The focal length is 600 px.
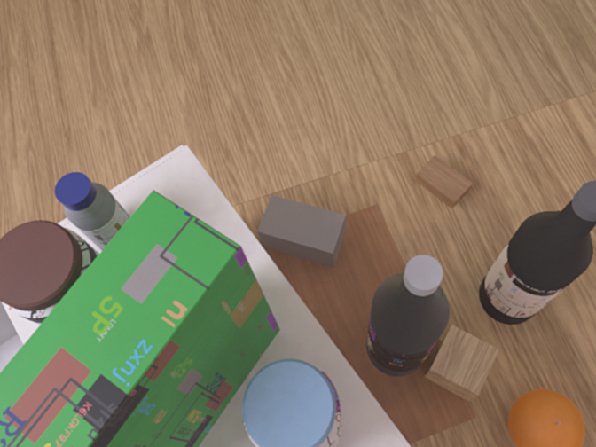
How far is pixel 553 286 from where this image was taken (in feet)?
1.98

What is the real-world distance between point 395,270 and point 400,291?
274 millimetres

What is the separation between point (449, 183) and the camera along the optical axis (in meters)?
0.82

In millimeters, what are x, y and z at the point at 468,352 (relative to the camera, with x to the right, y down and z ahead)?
(198, 149, 691)

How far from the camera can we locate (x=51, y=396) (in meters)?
0.31

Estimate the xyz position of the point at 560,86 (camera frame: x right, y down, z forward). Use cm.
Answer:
(78.6, -41.0, 178.2)

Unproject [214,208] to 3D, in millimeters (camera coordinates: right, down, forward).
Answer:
(-82, -14, 588)

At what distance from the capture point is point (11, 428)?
0.31 meters

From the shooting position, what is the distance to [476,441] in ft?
2.33

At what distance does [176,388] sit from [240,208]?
49.4 centimetres

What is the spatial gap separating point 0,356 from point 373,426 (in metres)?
0.43

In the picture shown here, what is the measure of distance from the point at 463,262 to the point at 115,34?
5.271ft

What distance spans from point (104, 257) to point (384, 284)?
31.7 cm

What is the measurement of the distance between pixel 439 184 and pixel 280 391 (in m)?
0.51

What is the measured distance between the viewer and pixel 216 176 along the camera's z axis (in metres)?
1.75

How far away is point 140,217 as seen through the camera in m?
0.35

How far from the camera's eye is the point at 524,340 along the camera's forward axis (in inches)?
29.57

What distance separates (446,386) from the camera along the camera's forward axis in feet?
2.36
